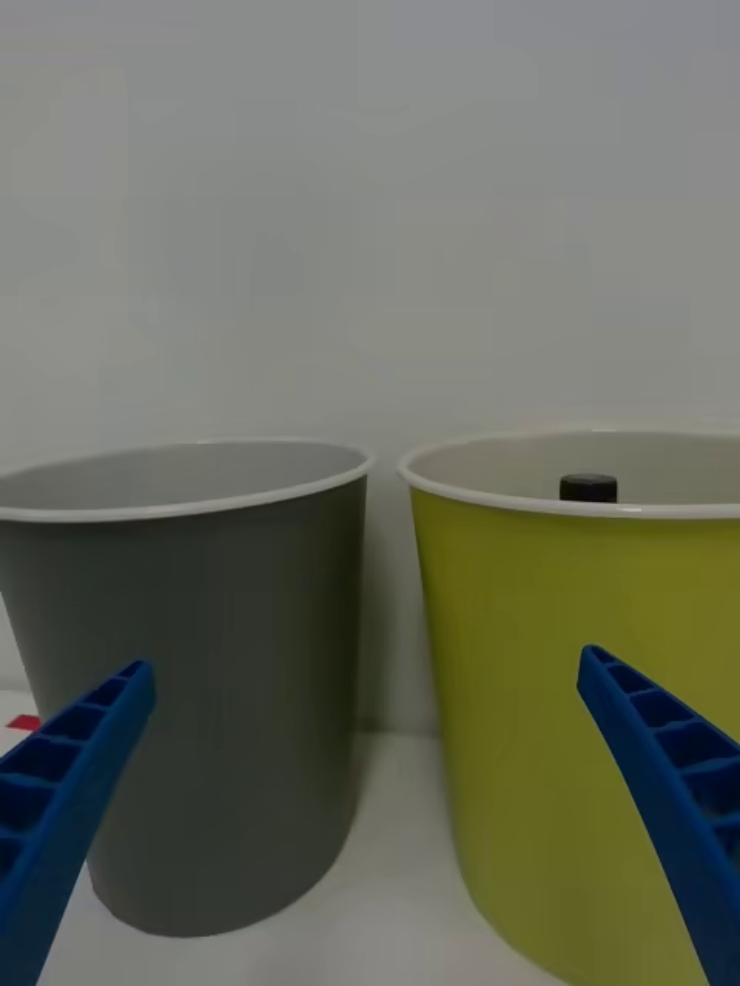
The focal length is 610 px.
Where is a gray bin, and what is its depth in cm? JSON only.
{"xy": [245, 593], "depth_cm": 25.6}
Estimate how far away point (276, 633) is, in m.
0.271
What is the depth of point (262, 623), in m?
0.265
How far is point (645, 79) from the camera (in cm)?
33.3
